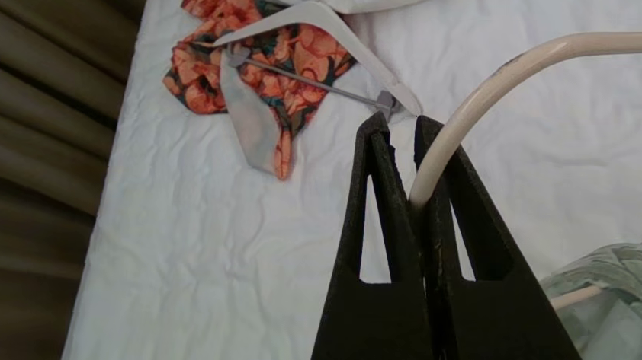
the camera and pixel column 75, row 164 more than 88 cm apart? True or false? True.
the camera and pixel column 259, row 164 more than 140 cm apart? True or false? False.
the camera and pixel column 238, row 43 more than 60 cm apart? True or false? True.
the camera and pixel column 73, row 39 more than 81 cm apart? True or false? True.
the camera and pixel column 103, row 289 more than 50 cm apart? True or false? True.
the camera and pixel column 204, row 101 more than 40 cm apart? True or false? True.
